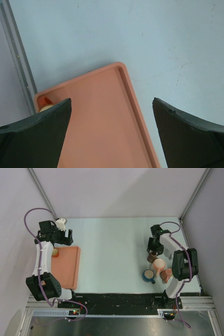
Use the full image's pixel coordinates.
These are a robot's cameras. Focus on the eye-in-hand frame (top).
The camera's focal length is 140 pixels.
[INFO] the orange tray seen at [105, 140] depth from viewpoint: 33.3 cm
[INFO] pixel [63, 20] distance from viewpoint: 34.5 cm
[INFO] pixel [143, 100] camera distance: 34.3 cm
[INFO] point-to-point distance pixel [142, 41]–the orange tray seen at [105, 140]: 25.8 cm
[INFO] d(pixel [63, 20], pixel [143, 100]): 28.2 cm
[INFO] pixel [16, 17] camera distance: 34.9 cm
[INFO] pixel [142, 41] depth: 33.9 cm
